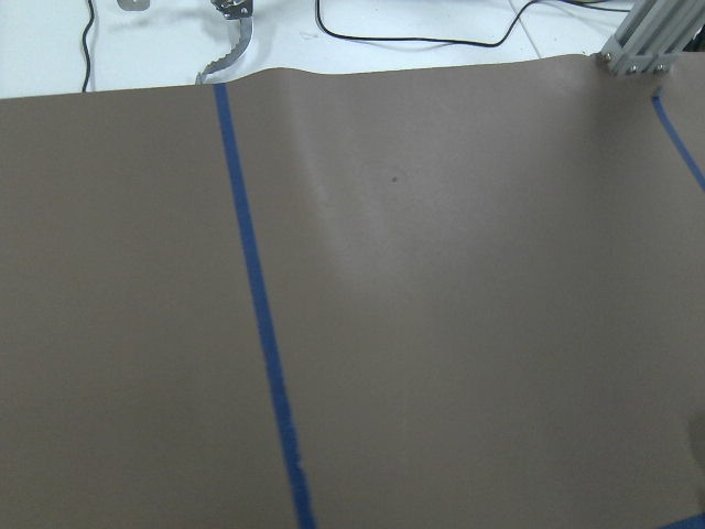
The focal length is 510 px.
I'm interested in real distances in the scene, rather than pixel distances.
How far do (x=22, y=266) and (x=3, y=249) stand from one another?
19 mm

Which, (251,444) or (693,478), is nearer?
(251,444)

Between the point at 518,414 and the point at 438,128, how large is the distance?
0.239 meters

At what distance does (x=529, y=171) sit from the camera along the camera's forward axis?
42.7cm

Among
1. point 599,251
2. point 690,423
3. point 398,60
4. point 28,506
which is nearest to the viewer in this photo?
point 28,506

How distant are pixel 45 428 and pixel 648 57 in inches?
22.14

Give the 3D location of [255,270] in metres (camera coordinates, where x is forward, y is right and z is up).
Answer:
(0.355, -0.068, -0.002)

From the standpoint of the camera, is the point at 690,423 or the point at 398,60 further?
the point at 398,60

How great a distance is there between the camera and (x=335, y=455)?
12.09 inches

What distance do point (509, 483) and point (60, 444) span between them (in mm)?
265

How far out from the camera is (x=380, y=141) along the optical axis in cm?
42.0

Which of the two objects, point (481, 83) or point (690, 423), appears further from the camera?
point (481, 83)

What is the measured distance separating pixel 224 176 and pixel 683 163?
1.304 feet

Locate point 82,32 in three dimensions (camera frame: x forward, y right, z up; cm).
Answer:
(56.9, -30.3, 26.2)

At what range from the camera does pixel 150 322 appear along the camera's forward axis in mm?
329

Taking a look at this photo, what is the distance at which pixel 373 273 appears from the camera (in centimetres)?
36.5

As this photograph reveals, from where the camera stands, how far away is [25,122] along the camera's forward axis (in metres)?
0.384

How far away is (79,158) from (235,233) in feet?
0.427

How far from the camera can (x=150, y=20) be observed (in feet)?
1.938

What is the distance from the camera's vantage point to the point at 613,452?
1.081 feet

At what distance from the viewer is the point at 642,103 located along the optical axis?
0.481 metres

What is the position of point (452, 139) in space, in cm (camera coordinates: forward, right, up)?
(43.1, 8.3, 10.8)

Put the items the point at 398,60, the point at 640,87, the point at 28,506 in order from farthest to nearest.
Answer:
1. the point at 398,60
2. the point at 640,87
3. the point at 28,506
